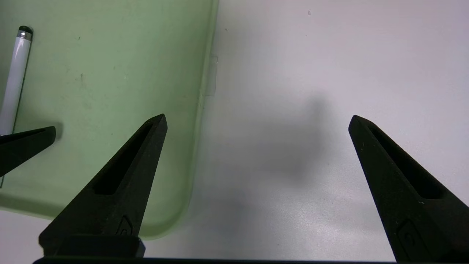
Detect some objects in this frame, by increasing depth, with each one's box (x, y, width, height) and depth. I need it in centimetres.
1. green plastic tray: [0, 0, 218, 239]; 19.4 cm
2. white pen: [0, 26, 33, 109]; 19.6 cm

